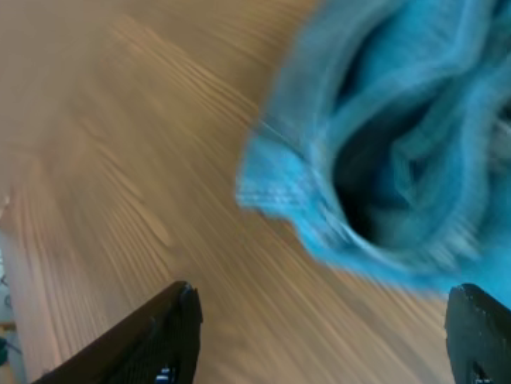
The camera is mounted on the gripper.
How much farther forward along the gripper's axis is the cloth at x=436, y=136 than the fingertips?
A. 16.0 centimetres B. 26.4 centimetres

A.

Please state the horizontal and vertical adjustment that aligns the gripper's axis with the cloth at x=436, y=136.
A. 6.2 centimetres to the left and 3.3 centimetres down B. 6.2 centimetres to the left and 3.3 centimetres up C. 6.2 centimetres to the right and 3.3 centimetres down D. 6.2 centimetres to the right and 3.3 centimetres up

C.

